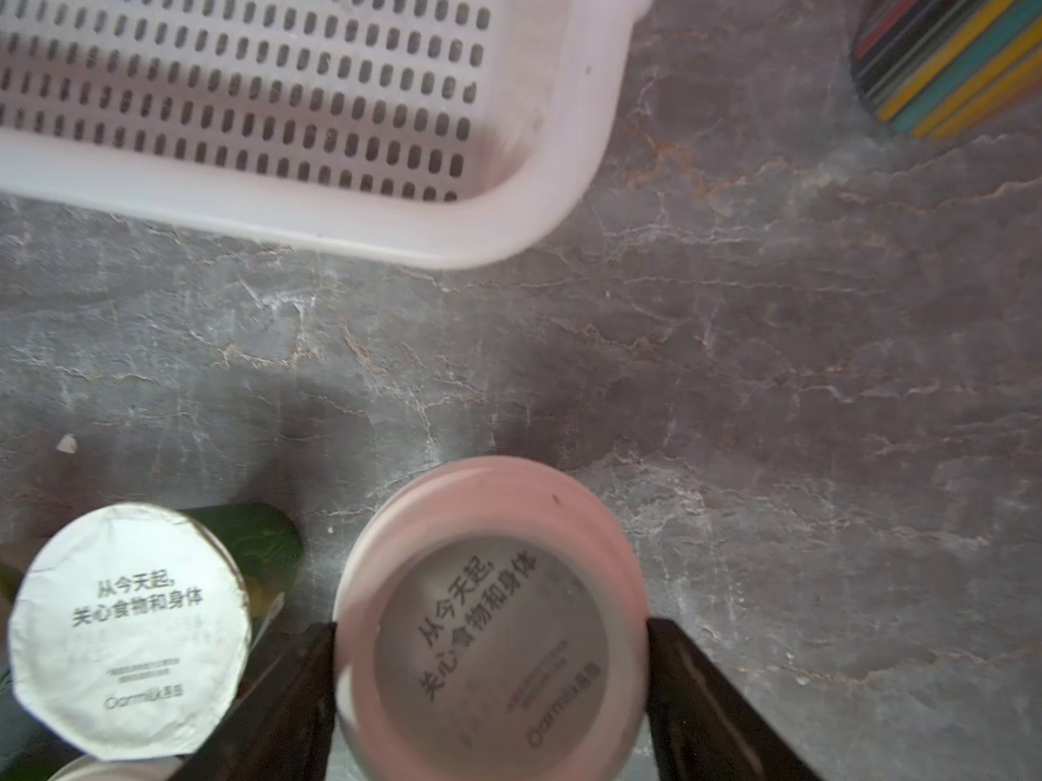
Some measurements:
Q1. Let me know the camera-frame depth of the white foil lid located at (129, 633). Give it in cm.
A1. 14

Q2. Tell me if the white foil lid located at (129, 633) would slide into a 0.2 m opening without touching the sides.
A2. yep

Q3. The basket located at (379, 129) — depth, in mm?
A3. 201

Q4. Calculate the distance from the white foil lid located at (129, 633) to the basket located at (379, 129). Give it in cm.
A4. 20

